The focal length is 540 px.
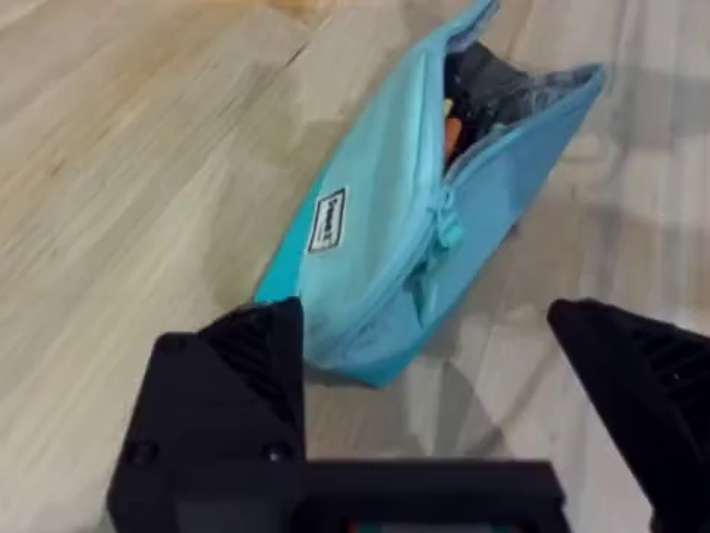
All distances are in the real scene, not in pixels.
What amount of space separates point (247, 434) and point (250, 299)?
0.153 m

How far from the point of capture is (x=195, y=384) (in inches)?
4.80

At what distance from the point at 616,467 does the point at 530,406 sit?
0.172 feet

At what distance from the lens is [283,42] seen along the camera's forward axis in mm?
362

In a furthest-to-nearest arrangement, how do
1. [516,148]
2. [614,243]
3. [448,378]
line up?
[614,243] → [448,378] → [516,148]

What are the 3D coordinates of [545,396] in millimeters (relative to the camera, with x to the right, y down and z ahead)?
(100, 68, 294)

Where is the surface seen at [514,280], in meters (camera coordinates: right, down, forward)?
(0.093, 0.008, 0.327)

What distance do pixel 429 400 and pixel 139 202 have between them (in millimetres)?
175

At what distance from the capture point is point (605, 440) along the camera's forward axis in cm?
29.4

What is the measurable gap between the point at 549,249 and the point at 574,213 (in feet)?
0.142

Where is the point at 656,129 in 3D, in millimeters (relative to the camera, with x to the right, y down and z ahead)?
(246, -112, 468)

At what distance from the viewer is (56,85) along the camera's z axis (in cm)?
28.0

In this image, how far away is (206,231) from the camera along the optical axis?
269 mm

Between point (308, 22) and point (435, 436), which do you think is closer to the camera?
point (435, 436)

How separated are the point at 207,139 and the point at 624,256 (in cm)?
27.8

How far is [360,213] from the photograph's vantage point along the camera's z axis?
230 mm

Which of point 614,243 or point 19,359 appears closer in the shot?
point 19,359

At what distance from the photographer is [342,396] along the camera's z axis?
0.252m

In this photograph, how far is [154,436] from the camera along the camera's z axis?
0.352 feet

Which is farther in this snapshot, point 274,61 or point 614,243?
point 614,243

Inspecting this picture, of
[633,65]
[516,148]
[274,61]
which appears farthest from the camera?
[633,65]

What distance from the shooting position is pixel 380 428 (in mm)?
251

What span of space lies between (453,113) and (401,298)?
15.7 centimetres
